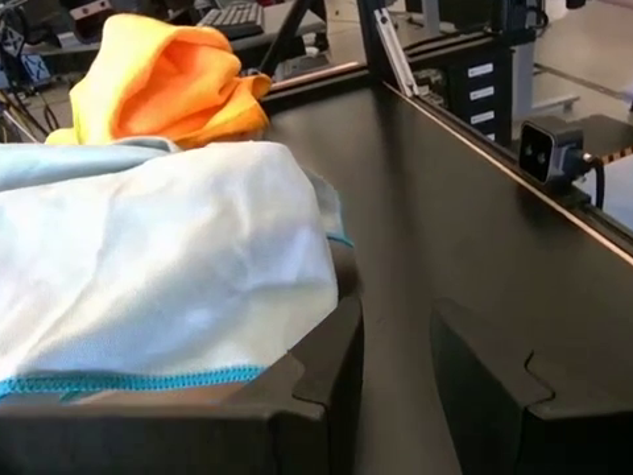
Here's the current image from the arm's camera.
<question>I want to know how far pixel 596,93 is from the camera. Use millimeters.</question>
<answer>About 2272 mm.</answer>
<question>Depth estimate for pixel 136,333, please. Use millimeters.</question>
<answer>About 178 mm.</answer>
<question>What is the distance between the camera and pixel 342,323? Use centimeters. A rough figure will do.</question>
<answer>About 9 cm.</answer>
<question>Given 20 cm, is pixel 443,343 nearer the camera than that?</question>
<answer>Yes.</answer>
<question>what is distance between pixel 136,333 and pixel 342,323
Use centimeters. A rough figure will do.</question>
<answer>About 12 cm.</answer>
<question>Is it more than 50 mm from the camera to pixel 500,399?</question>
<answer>Yes.</answer>
